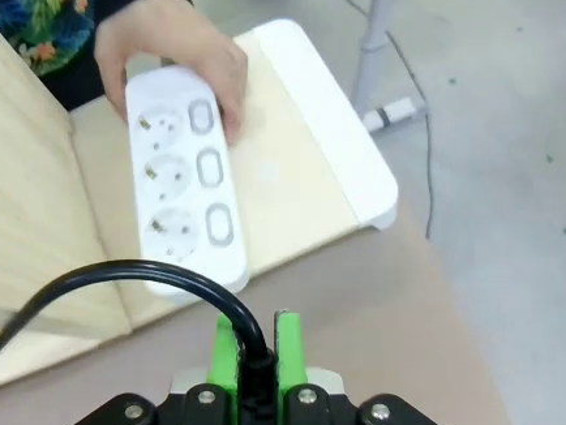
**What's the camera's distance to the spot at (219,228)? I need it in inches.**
12.7 inches

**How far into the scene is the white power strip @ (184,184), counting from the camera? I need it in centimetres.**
33.4 centimetres

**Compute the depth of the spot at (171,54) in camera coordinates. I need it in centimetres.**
33.3 centimetres

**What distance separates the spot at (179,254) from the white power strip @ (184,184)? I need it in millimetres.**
52 millimetres

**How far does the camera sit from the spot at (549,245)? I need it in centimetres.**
129.8 centimetres

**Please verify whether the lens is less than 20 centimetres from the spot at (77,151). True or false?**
false

